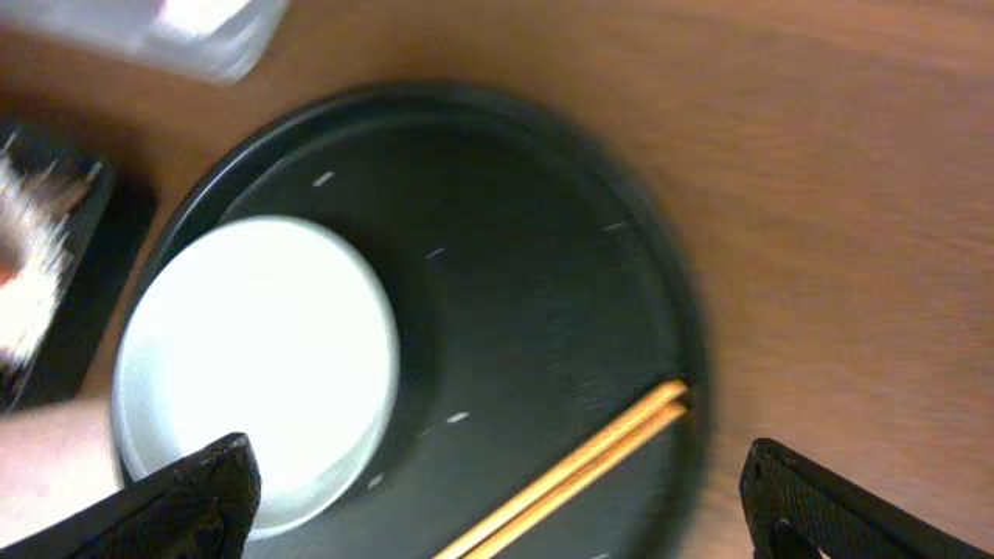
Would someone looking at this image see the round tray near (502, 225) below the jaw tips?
no
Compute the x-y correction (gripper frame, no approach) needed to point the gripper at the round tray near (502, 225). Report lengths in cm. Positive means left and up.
(-0.4, -2.8)
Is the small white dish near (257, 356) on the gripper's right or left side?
left
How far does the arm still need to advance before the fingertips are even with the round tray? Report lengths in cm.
22.3
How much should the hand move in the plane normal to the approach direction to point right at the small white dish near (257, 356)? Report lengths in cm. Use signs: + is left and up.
(15.4, -11.1)
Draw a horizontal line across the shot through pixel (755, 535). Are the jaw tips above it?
yes
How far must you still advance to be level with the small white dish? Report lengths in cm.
20.2
